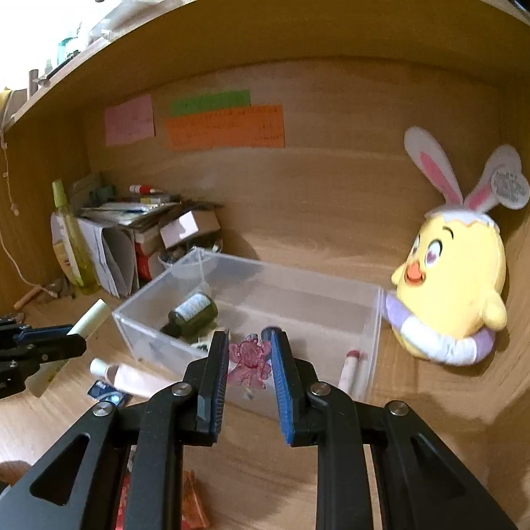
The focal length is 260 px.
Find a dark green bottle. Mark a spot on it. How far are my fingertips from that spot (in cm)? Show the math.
Where the fingertips would meet: pixel (248, 347), depth ≈ 12.9 cm
Dark green bottle: pixel (193, 315), depth ≈ 30.3 cm
Ahead = object depth - fingertip depth = 30.3 - 12.9 = 17.4 cm
Right of the fingertips ≈ -6.5 cm
Down from the fingertips ≈ 1.0 cm
Distance = sqrt(ahead^2 + right^2 + down^2) = sqrt(17.4^2 + (-6.5)^2 + 1.0^2) = 18.6 cm
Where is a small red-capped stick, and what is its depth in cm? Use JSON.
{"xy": [350, 367], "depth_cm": 24.9}
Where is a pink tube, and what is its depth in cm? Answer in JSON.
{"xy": [126, 378], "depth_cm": 25.5}
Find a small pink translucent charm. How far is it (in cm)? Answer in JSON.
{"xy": [249, 363], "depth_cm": 12.5}
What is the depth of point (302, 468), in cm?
17.5
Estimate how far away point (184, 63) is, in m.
0.262
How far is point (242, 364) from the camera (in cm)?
12.4
